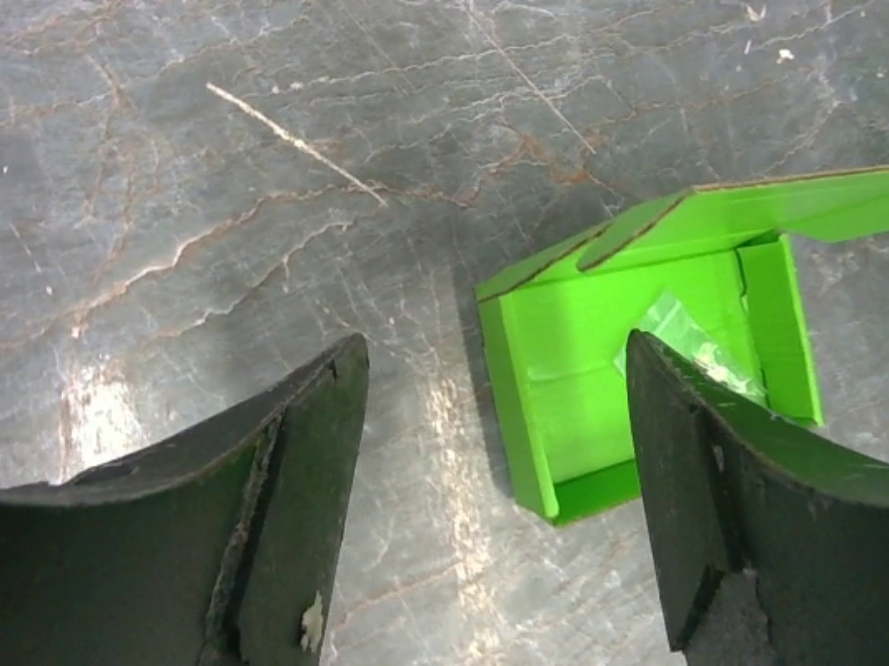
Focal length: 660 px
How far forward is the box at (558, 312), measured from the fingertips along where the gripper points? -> About 6.6cm
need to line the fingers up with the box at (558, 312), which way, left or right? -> Right
